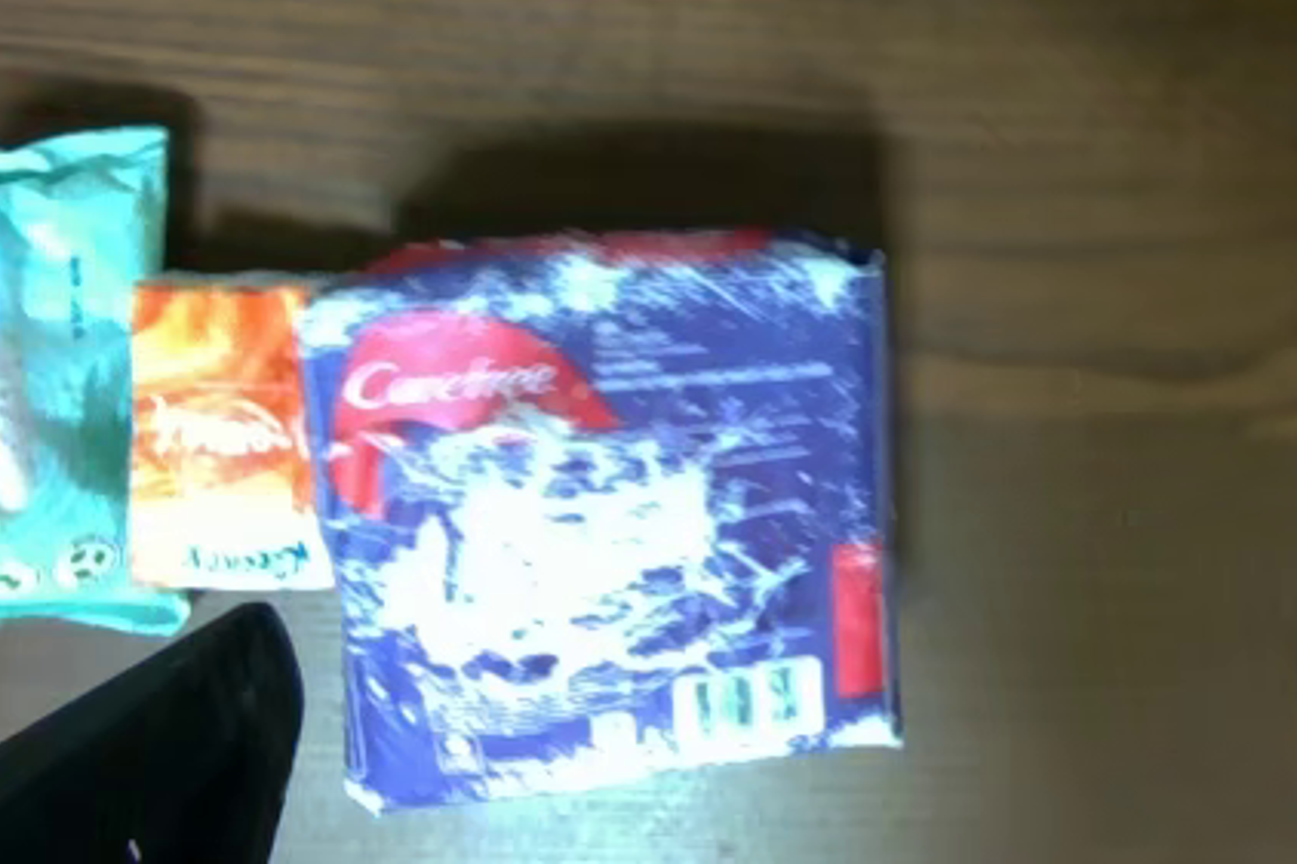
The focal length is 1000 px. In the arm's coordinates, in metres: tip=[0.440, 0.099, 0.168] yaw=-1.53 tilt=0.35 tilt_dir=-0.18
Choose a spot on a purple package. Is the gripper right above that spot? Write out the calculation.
Purple package: pixel (594, 416)
Going straight down, the gripper lands at: (733, 429)
Error right in the picture ~ -0.028 m
Error up in the picture ~ 0.004 m
Picture right, in the arm's axes = (cos(yaw), sin(yaw)) = (cos(-1.53), sin(-1.53)) = (0.041, -0.999)
Picture up, in the arm's axes = (-sin(yaw), cos(yaw)) = (0.999, 0.041)
Move = error right * picture right + error up * picture up = -0.028 * (0.041, -0.999) + 0.004 * (0.999, 0.041) = (0.003, 0.028) m
Target = tip + move = (0.440, 0.099) + (0.003, 0.028) = (0.443, 0.127) m
Distance to move = sqrt(0.003**2 + 0.028**2) = 0.028 m
Lined up (within 0.02 m)? 0.028 >= 0.02, so no
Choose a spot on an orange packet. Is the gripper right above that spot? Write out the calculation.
Orange packet: pixel (219, 459)
Going straight down, the gripper lands at: (733, 429)
Error right in the picture ~ -0.117 m
Error up in the picture ~ -0.011 m
Picture right, in the arm's axes = (cos(yaw), sin(yaw)) = (cos(-1.53), sin(-1.53)) = (0.041, -0.999)
Picture up, in the arm's axes = (-sin(yaw), cos(yaw)) = (0.999, 0.041)
Move = error right * picture right + error up * picture up = -0.117 * (0.041, -0.999) + (-0.011) * (0.999, 0.041) = (-0.016, 0.116) m
Target = tip + move = (0.440, 0.099) + (-0.016, 0.116) = (0.424, 0.215) m
Distance to move = sqrt((-0.016)**2 + 0.116**2) = 0.117 m
Lined up (within 0.02 m)? 0.117 >= 0.02, so no
